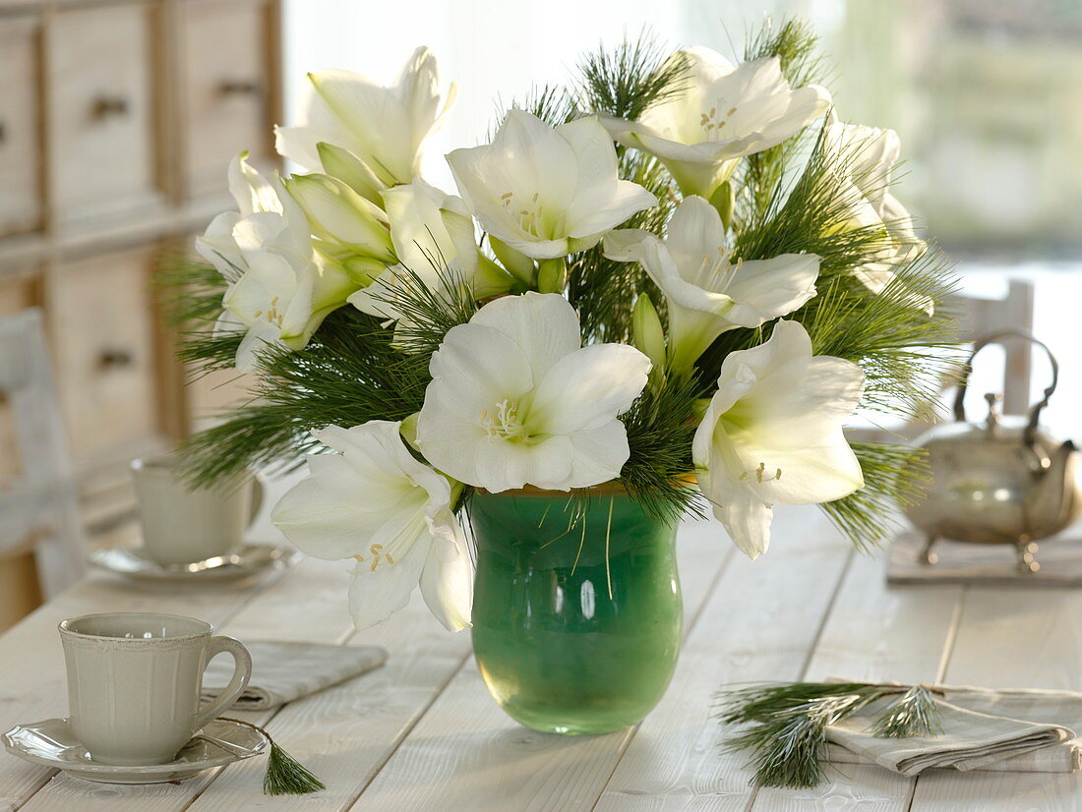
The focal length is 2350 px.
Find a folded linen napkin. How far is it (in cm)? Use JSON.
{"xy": [291, 671], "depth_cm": 153.7}
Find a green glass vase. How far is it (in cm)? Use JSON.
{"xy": [573, 609], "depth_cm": 140.7}
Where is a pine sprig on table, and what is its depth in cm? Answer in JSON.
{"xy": [809, 719], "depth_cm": 142.2}
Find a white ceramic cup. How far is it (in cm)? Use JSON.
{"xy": [142, 683], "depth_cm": 133.3}
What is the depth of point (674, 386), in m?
1.32
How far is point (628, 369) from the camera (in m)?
1.25
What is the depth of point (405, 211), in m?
1.31
